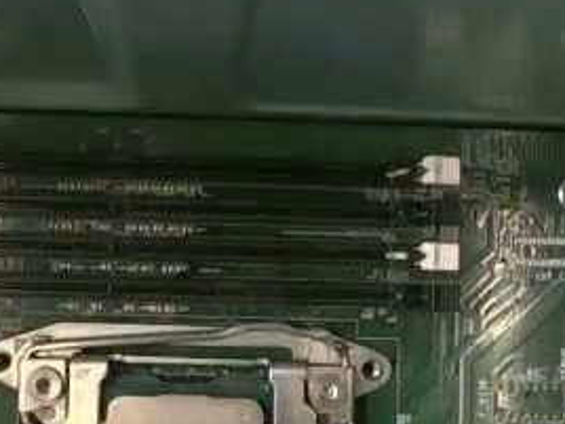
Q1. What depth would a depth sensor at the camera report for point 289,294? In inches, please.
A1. 8.4

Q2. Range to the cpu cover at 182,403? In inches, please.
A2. 7.9

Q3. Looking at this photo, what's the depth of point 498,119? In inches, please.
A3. 8.2

